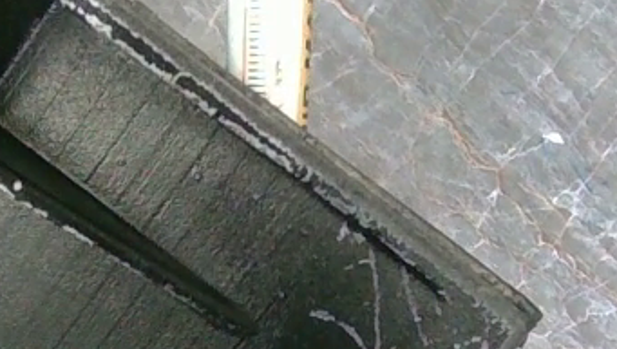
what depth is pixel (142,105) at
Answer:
9.8 cm
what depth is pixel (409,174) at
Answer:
31.6 cm
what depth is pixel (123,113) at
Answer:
9.8 cm
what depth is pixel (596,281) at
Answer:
29.8 cm
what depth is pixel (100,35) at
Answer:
8.9 cm
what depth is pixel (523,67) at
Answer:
27.8 cm
